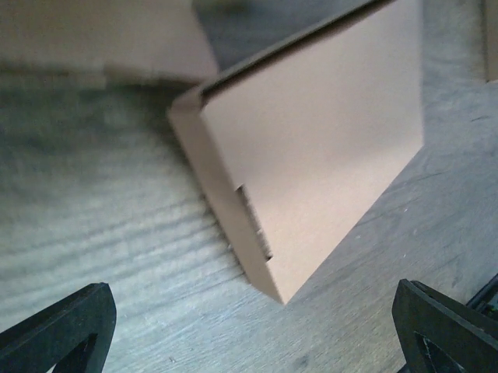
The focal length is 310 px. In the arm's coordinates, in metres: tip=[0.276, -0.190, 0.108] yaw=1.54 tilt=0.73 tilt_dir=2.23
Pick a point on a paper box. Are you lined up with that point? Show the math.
Paper box: pixel (311, 140)
Spot straight below the gripper: (159, 251)
Gap right in the image ≈ 0.069 m
Gap up in the image ≈ 0.062 m
Image right, in the arm's axes = (cos(yaw), sin(yaw)) = (cos(1.54), sin(1.54)) = (0.031, 1.000)
Image up, in the arm's axes = (-sin(yaw), cos(yaw)) = (-1.000, 0.031)
Move = gap right · image right + gap up · image up = 0.069 · (0.031, 1.000) + 0.062 · (-1.000, 0.031) = (-0.060, 0.071) m
Goal = tip + move = (0.276, -0.190) + (-0.060, 0.071) = (0.216, -0.119) m
Length of the move = √((-0.060)² + 0.071²) = 0.093 m
Lined up (within 0.02 m)? 0.093 ≥ 0.02, so no
